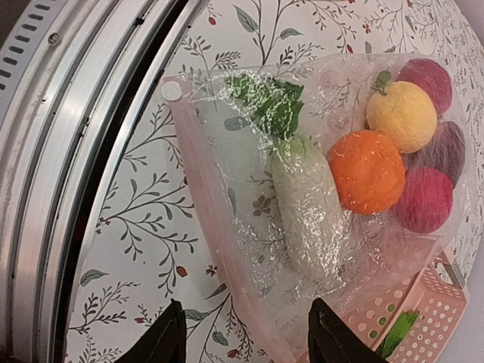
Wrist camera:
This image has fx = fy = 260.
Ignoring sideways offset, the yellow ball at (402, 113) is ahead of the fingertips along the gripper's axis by 14.2cm.
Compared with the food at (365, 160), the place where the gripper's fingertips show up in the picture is lower.
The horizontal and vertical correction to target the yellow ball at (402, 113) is 14.4cm to the right and 5.7cm up.
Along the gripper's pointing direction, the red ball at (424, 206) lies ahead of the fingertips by 11.9cm.
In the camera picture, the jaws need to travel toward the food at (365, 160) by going up.
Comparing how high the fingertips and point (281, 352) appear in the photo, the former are higher.
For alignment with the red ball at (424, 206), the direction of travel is right.
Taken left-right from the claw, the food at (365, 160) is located 9.7cm to the right.
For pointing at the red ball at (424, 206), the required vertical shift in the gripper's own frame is down.
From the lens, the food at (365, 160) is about 19.0cm away.
